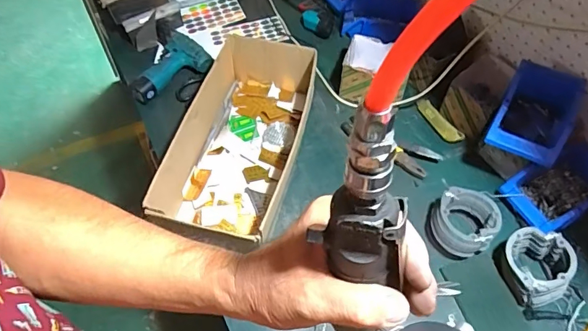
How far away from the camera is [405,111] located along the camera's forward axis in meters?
0.98

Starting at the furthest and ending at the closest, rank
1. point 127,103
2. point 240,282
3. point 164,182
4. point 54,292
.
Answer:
point 127,103, point 164,182, point 54,292, point 240,282

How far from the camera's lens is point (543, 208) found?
0.83 m

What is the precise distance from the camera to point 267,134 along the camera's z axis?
889 mm

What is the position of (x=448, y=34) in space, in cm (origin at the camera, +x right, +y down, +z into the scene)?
(37.6, -31.9, 107.3)

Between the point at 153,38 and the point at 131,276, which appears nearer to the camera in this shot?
the point at 131,276

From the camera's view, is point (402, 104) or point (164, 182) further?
point (402, 104)

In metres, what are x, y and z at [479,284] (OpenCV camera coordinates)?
(0.317, 0.203, 0.752)

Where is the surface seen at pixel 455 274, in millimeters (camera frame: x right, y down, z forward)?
(281, 190, 769)

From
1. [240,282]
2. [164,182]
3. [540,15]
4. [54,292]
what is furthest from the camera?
[540,15]

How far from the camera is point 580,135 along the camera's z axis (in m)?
0.85

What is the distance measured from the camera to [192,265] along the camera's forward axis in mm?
312

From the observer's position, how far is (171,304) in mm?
325

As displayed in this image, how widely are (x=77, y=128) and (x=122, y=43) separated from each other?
0.86 metres

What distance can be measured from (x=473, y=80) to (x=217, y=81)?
0.57 metres

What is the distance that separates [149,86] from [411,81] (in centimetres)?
58.6

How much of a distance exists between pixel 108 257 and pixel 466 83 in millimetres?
900

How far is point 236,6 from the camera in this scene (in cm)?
113.6

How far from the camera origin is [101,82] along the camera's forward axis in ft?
6.30

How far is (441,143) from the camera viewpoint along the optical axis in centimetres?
92.4

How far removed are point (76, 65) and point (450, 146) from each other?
1.72m

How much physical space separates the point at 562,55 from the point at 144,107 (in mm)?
863

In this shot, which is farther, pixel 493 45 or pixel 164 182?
pixel 493 45
